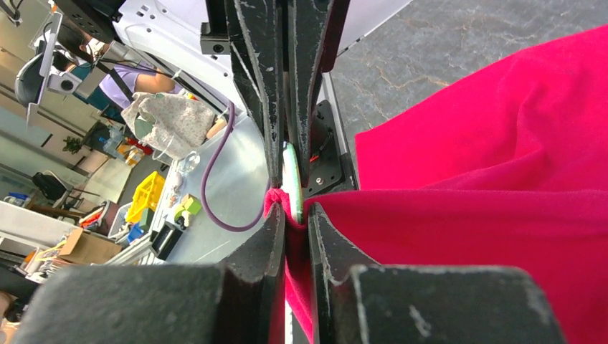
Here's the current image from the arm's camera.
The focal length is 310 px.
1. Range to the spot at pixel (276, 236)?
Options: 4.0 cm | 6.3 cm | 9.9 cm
9.9 cm
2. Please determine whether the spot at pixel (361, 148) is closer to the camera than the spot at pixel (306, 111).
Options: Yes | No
No
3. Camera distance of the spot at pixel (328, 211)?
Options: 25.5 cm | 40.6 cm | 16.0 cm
16.0 cm
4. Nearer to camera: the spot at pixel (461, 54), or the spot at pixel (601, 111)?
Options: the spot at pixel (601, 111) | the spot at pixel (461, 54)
the spot at pixel (601, 111)
